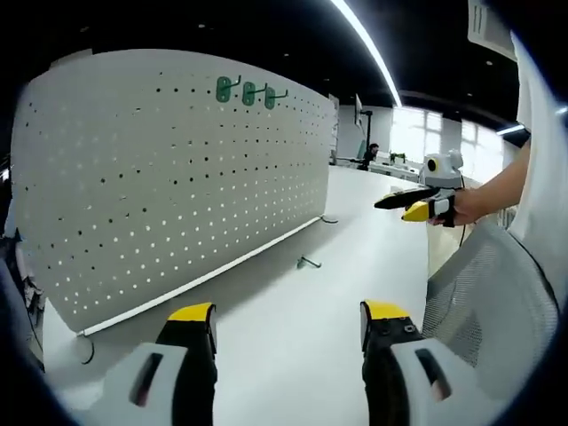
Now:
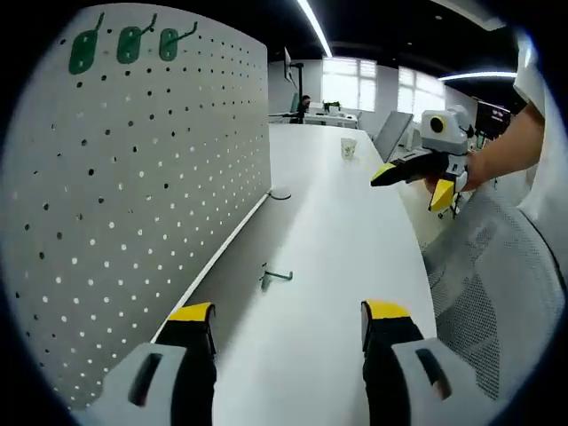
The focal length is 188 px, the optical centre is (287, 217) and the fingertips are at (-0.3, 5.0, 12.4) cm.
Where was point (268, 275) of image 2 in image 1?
[304, 260]
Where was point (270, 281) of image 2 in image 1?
[304, 265]
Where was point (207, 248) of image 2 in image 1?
[252, 241]
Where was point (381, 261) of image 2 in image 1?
[391, 275]
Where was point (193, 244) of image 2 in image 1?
[240, 234]
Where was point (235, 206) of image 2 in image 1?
[287, 218]
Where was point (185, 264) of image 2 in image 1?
[230, 245]
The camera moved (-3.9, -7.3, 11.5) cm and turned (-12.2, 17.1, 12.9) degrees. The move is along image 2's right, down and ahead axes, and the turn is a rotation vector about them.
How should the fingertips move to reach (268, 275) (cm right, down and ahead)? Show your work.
Match in image 1: (304, 260)
Lens distortion: small
Without the rotation = (304, 260) rotated by (12.2, -17.1, -12.9) degrees = (252, 221)
Shift in y = 221 − 275 = -54 px
Pixels from centre = 221 − 217 = 4 px
Depth = (focal length × move down − pixels from centre × move ahead) / shift = (188 × (-7.3) − 4 × 11.5) / (-54) = (-1372.4 − 46) / (-54) = -1418.4 / (-54) = 26.3 cm
Right of the camera ≈ -2.6 cm
Down from the camera ≈ 8.4 cm
Offset = (right, down, depth) − fingertips = (-2.6, 8.4, 26.3) − (-0.3, 5.0, 12.4) = (-2.3, 3.4, 13.9) cm
If I closed now, would that point be between the fingertips? no
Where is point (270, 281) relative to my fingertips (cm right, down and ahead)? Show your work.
Match in image 1: (304, 265)
Lens distortion: small
Without the rotation = (304, 265) rotated by (12.2, -17.1, -12.9) degrees = (254, 226)
Shift in y = 226 − 281 = -55 px
Pixels from centre = 226 − 217 = 9 px
Depth = (focal length × move down − pixels from centre × move ahead) / shift = (188 × (-7.3) − 9 × 11.5) / (-55) = (-1372.4 − 103.5) / (-55) = -1475.9 / (-55) = 26.8 cm
Right of the camera ≈ -2.5 cm
Down from the camera ≈ 9.6 cm
Offset = (right, down, depth) − fingertips = (-2.5, 9.6, 26.8) − (-0.3, 5.0, 12.4) = (-2.2, 4.6, 14.4) cm
If I closed now, would that point be between the fingertips? no
